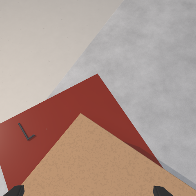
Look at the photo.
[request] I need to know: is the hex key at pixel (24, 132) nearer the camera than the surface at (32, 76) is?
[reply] Yes.
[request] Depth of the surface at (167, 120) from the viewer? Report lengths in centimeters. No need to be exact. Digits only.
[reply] 42
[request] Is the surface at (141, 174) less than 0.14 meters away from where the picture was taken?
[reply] No.
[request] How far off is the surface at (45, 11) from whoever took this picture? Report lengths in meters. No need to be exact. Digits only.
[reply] 1.94
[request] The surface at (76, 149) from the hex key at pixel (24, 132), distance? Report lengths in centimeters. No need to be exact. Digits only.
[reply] 14
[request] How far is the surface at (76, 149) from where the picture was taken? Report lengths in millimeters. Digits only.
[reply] 341
